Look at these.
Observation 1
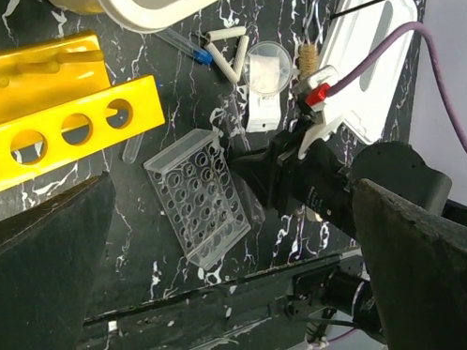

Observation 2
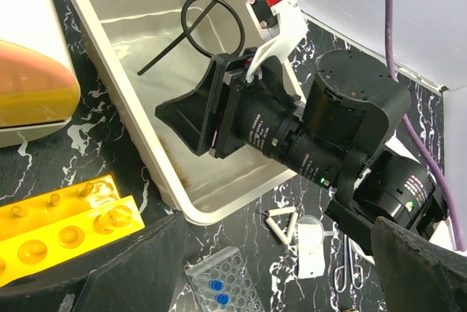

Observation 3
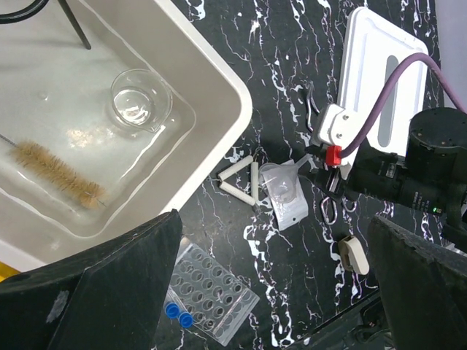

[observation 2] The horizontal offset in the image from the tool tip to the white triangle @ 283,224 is 0.005 metres right.
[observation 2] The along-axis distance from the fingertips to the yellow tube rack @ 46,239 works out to 0.068 metres.
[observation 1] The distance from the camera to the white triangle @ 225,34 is 0.456 metres.
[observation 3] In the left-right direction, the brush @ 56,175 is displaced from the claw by 0.225 metres left.
